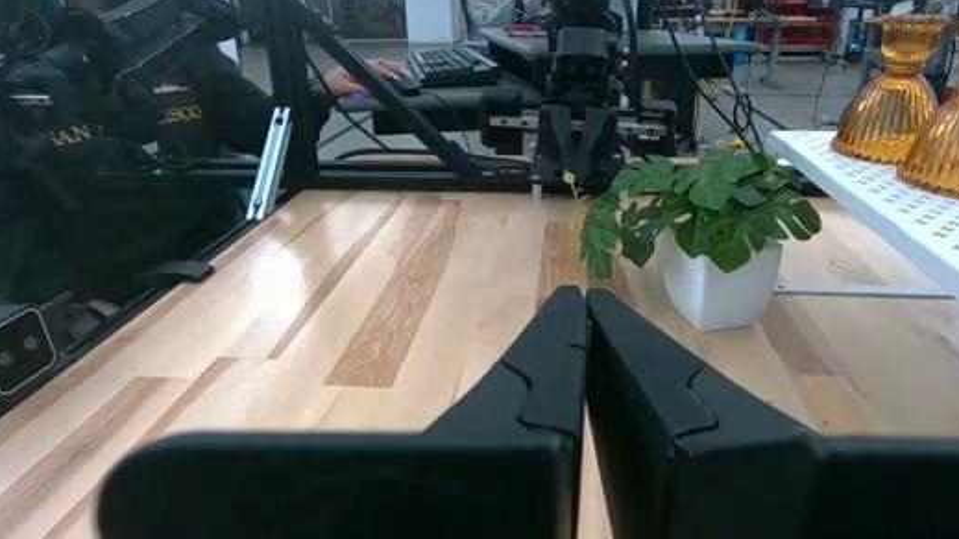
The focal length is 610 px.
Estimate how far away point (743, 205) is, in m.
0.394
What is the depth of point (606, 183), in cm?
73.7
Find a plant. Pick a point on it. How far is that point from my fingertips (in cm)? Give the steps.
Where the fingertips would meet: at (586, 314), depth ~ 10.9 cm
Plant: at (730, 203), depth ~ 39.4 cm
Forward = object depth - fingertip depth = 39.4 - 10.9 = 28.5 cm
Right of the fingertips ~ 12.2 cm
Down from the fingertips ~ -2.3 cm
Total distance = sqrt(forward**2 + right**2 + down**2) = sqrt(28.5**2 + 12.2**2 + (-2.3)**2) = 31.1 cm
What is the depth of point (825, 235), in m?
0.626
